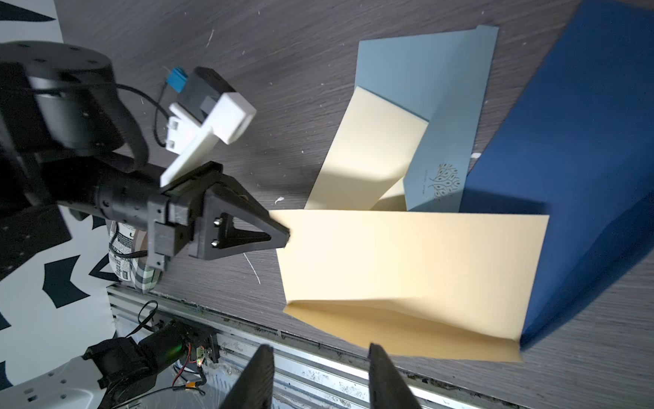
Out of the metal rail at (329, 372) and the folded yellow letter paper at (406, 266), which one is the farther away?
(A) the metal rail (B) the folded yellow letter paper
A
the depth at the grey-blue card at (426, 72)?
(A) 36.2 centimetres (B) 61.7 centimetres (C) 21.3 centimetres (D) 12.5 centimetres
C
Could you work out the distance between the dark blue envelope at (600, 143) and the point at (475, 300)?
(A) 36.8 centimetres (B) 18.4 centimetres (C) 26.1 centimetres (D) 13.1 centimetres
D
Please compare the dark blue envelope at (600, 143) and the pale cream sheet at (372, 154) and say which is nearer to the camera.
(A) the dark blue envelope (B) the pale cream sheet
A
